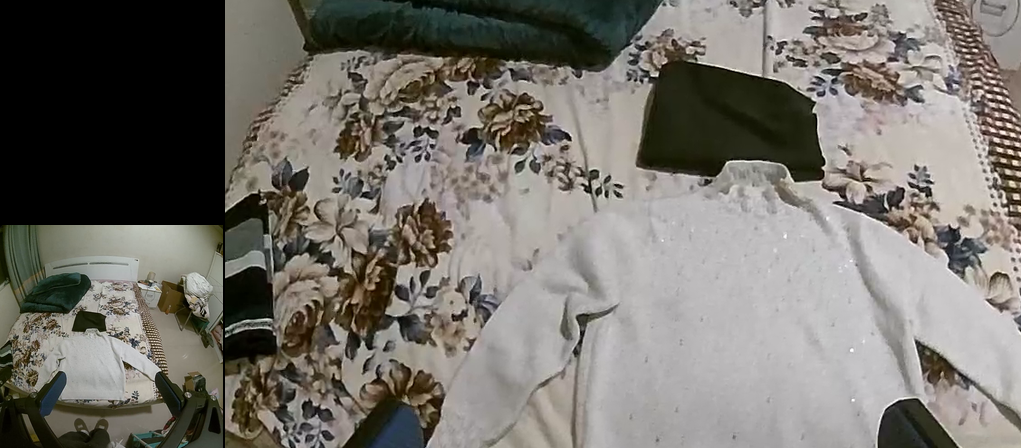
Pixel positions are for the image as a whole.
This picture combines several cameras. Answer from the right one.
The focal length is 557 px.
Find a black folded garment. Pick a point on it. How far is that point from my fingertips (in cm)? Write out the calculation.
Where the fingertips would meet: pixel (641, 382), depth ≈ 13.1 cm
Black folded garment: pixel (731, 124), depth ≈ 97.0 cm
Forward = object depth - fingertip depth = 97.0 - 13.1 = 83.9 cm
Right of the fingertips ≈ 15.6 cm
Down from the fingertips ≈ -23.6 cm
Total distance = √(forward² + right² + down²) = √(83.9² + 15.6² + (-23.6)²) = 88.5 cm
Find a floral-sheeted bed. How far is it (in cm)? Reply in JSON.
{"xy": [391, 134], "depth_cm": 102.2}
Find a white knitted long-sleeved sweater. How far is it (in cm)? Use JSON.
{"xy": [734, 350], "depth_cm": 74.6}
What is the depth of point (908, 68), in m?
1.10
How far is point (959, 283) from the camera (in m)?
0.78
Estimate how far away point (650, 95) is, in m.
1.07
